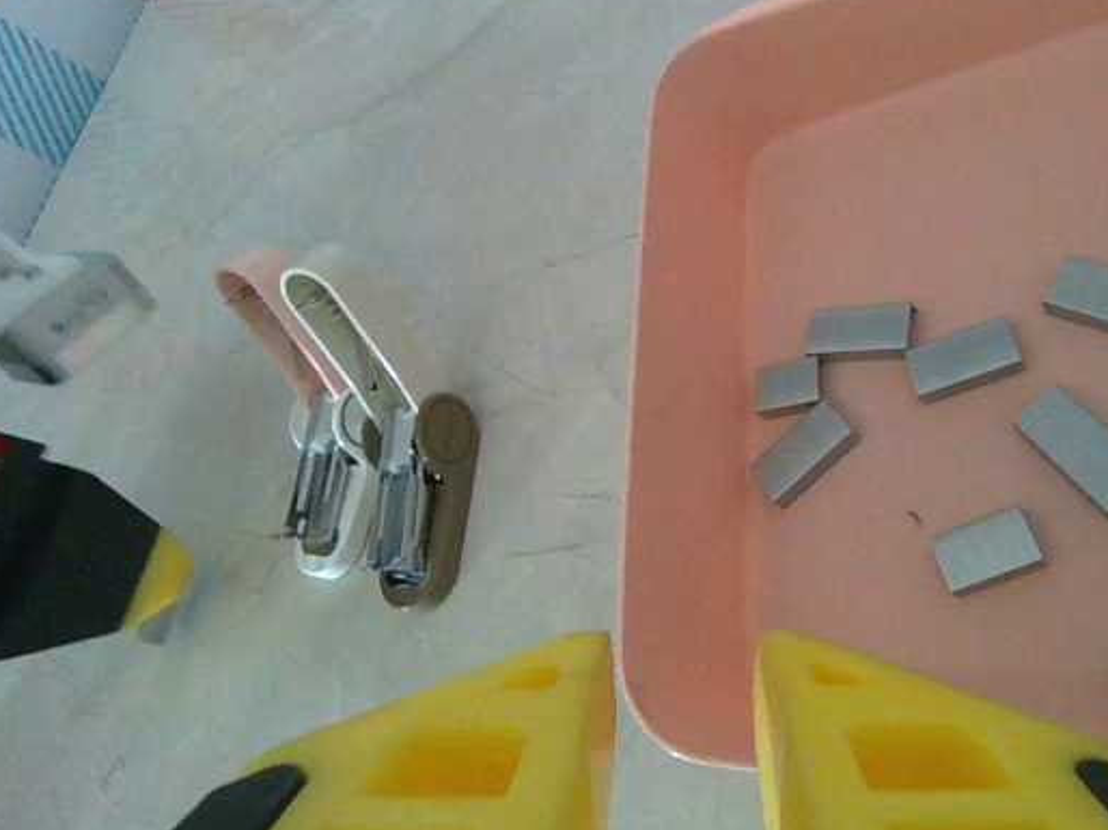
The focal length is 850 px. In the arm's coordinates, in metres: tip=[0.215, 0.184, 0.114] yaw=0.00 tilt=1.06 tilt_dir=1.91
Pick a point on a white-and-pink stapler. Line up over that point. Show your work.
White-and-pink stapler: at (311, 408)
Spot straight below the gripper: (941, 740)
Gap right in the picture ≈ -0.196 m
Gap up in the picture ≈ 0.114 m
Picture right, in the arm's axes = (cos(yaw), sin(yaw)) = (cos(0.00), sin(0.00)) = (1.000, 0.000)
Picture up, in the arm's axes = (-sin(yaw), cos(yaw)) = (0.000, 1.000)
Move = gap right × picture right + gap up × picture up = -0.196 × (1.000, 0.000) + 0.114 × (0.000, 1.000) = (-0.196, 0.114) m
Goal = tip + move = (0.215, 0.184) + (-0.196, 0.114) = (0.019, 0.298) m
Distance to move = √((-0.196)² + 0.114²) = 0.227 m
Lined up to begin with (within 0.02 m)? 0.227 ≥ 0.02, so no
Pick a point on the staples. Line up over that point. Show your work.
Staples: at (1087, 447)
Spot straight below the gripper: (941, 740)
Gap right in the picture ≈ 0.040 m
Gap up in the picture ≈ 0.051 m
Picture right, in the arm's axes = (cos(yaw), sin(yaw)) = (cos(0.00), sin(0.00)) = (1.000, 0.000)
Picture up, in the arm's axes = (-sin(yaw), cos(yaw)) = (0.000, 1.000)
Move = gap right × picture right + gap up × picture up = 0.040 × (1.000, 0.000) + 0.051 × (0.000, 1.000) = (0.040, 0.051) m
Goal = tip + move = (0.215, 0.184) + (0.040, 0.051) = (0.255, 0.235) m
Distance to move = √(0.040² + 0.051²) = 0.065 m
Lined up to begin with (within 0.02 m)? 0.065 ≥ 0.02, so no
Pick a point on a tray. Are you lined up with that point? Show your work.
Tray: at (647, 376)
Spot straight below the gripper: (941, 740)
Gap right in the picture ≈ -0.044 m
Gap up in the picture ≈ 0.076 m
Picture right, in the arm's axes = (cos(yaw), sin(yaw)) = (cos(0.00), sin(0.00)) = (1.000, 0.000)
Picture up, in the arm's axes = (-sin(yaw), cos(yaw)) = (0.000, 1.000)
Move = gap right × picture right + gap up × picture up = -0.044 × (1.000, 0.000) + 0.076 × (0.000, 1.000) = (-0.044, 0.076) m
Goal = tip + move = (0.215, 0.184) + (-0.044, 0.076) = (0.171, 0.260) m
Distance to move = √((-0.044)² + 0.076²) = 0.088 m
Lined up (within 0.02 m)? 0.088 ≥ 0.02, so no
